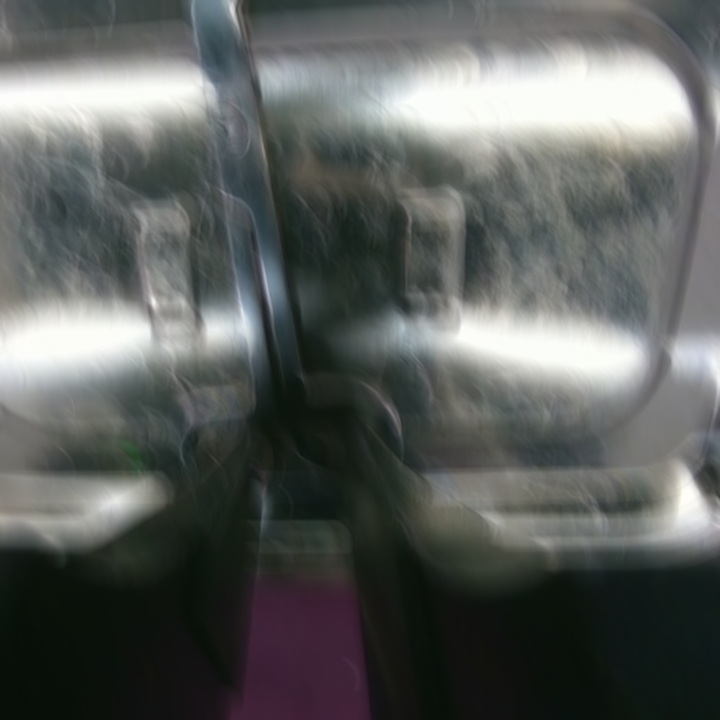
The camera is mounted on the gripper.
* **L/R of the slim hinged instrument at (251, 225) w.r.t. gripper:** left
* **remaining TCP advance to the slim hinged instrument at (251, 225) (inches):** 1.0
